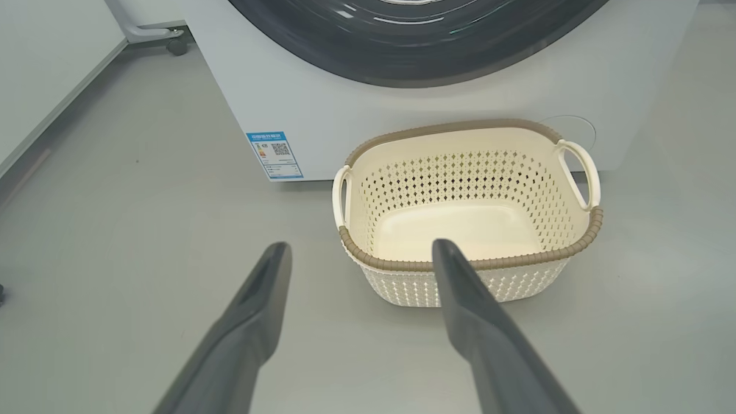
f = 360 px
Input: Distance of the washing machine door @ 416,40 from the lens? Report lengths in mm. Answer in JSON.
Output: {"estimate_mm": 396}
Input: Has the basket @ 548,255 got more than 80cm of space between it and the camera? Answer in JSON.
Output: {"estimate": false}
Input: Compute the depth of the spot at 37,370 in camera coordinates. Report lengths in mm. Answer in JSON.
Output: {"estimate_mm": 493}
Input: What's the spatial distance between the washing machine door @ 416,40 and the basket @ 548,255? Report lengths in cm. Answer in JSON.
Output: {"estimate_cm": 26.4}
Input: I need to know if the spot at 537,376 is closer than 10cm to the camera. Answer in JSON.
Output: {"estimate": true}
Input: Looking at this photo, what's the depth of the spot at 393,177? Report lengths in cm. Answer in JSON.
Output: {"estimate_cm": 53.3}
